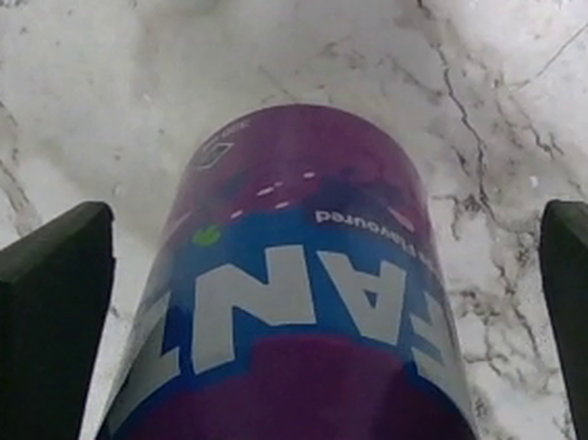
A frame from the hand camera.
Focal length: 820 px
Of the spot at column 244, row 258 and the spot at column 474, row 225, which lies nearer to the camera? The spot at column 244, row 258.
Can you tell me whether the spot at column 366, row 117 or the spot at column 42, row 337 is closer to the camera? The spot at column 42, row 337.
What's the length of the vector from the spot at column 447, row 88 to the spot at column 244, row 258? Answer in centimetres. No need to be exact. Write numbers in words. Nine centimetres.
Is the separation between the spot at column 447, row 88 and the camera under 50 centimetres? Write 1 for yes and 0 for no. 1
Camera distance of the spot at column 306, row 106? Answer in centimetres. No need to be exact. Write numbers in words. Twenty centimetres.
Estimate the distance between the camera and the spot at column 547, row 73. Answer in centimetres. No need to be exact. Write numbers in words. Twenty centimetres.
